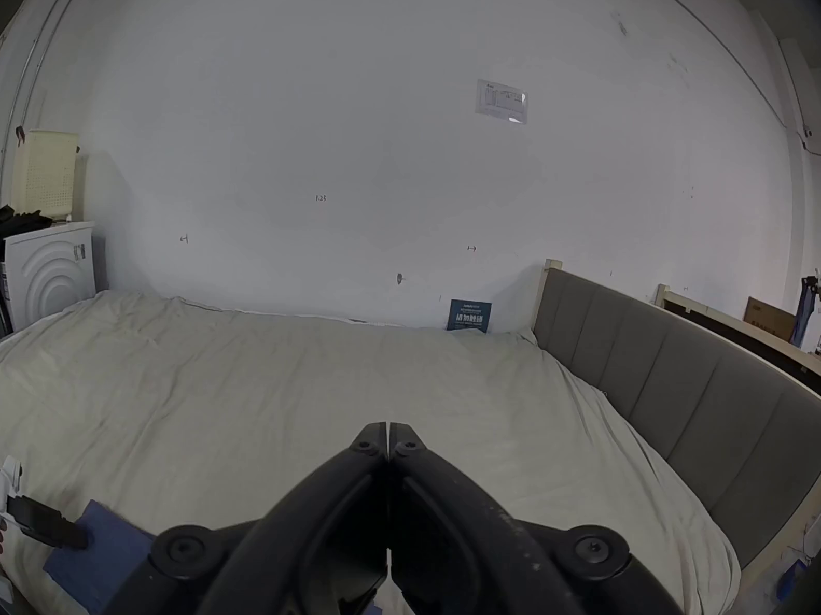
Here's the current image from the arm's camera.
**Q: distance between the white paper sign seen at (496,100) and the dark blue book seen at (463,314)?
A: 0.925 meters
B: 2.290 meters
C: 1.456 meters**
A

